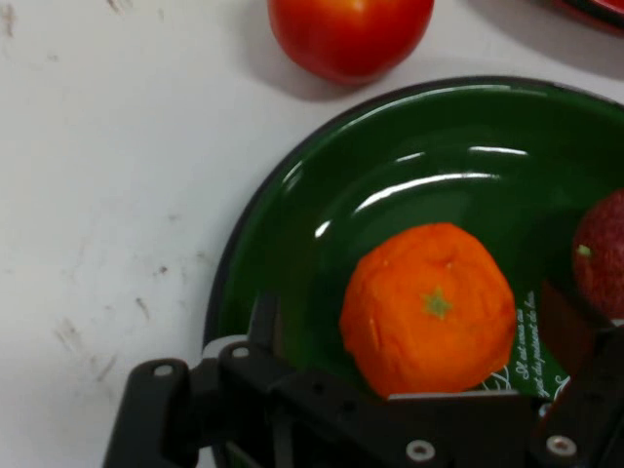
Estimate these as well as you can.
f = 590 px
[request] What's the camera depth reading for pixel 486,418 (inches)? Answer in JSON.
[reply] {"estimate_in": 4.3}
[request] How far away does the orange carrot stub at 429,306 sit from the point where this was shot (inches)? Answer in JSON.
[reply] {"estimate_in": 7.3}
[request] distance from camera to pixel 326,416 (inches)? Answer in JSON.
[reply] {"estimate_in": 4.1}
